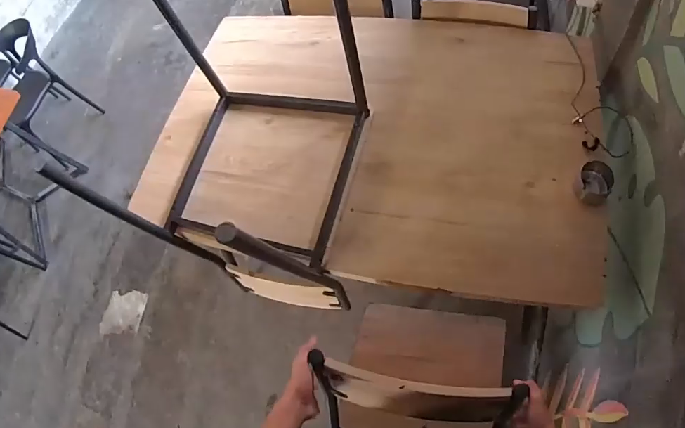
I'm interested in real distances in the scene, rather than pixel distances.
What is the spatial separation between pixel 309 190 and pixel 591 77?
28.29 inches

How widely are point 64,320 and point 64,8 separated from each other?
2575mm

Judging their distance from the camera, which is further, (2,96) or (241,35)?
(2,96)

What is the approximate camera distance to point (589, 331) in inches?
37.40

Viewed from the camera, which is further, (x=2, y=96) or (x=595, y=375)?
(x=2, y=96)

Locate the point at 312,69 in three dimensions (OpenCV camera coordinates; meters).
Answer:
(-0.076, -0.357, 1.027)

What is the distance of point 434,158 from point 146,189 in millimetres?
688

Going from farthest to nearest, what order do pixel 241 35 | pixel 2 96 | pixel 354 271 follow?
pixel 2 96, pixel 241 35, pixel 354 271

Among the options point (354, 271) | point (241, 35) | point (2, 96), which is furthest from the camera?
point (2, 96)

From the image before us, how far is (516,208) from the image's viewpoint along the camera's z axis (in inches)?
32.16

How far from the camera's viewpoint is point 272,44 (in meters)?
1.106

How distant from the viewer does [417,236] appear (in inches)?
33.19

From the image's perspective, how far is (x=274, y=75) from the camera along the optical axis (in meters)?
1.038

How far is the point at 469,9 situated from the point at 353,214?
66.9 cm

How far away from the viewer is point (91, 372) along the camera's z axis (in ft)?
5.330

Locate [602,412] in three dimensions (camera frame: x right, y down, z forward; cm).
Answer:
(54.9, 45.3, 73.7)

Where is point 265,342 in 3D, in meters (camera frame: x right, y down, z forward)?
(-0.292, 0.505, 1.606)

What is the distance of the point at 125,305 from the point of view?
1718 mm

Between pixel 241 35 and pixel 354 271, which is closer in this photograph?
pixel 354 271

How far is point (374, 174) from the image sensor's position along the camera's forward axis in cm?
90.7

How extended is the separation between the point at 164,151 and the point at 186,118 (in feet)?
0.349

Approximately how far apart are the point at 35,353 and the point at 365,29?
81.04 inches

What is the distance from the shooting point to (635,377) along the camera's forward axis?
0.645 m
